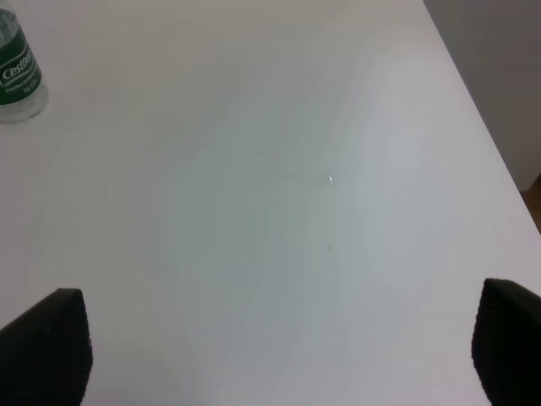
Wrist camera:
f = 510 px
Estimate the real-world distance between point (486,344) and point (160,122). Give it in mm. Roughly 349 mm in a straight line.
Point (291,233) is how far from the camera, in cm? The camera is 36.6 cm from point (291,233).
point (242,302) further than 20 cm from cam Yes.
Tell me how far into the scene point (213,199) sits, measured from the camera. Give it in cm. Point (213,199) sits about 37.5 cm away.
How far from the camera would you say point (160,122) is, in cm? Maybe 41.7 cm.
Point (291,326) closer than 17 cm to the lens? No.
